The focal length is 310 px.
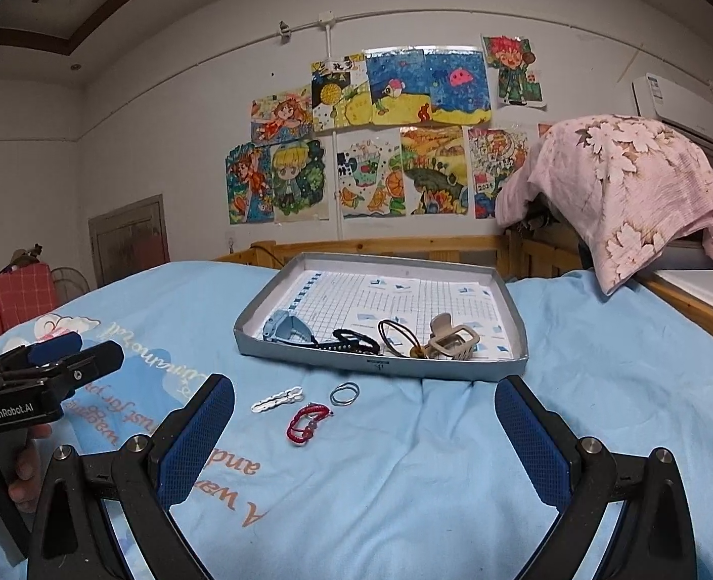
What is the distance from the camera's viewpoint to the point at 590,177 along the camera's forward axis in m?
0.431

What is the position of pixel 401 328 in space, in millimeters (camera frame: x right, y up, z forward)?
(59, -50, 404)

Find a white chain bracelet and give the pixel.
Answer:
(279, 398)

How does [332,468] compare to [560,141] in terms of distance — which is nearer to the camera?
[332,468]

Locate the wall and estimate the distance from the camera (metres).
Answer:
(393, 29), 1.001 metres

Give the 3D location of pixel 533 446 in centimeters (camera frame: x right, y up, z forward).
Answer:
(5.0, -4.5, 7.0)

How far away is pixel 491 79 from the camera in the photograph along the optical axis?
3.231 feet

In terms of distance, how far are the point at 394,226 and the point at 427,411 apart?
1.042m

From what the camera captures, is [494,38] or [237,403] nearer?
[237,403]

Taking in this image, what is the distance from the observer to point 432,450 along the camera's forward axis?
20.4cm

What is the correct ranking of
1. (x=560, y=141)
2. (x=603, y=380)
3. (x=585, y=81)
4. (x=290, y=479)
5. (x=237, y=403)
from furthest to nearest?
1. (x=585, y=81)
2. (x=560, y=141)
3. (x=237, y=403)
4. (x=603, y=380)
5. (x=290, y=479)

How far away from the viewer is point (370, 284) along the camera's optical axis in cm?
51.0

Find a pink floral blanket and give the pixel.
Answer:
(628, 184)

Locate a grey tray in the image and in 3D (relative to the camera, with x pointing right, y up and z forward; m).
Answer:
[380,365], at (0.025, -0.080, 0.323)

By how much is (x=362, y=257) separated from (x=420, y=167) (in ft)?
2.566

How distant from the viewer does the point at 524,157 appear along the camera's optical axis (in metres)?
1.050

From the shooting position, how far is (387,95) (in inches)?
43.17

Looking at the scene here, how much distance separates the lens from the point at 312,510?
16.6 centimetres

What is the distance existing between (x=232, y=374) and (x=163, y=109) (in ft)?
5.833

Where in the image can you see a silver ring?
(345, 393)

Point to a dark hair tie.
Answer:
(398, 334)

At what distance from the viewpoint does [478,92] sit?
1016mm

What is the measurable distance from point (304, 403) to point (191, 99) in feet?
5.579
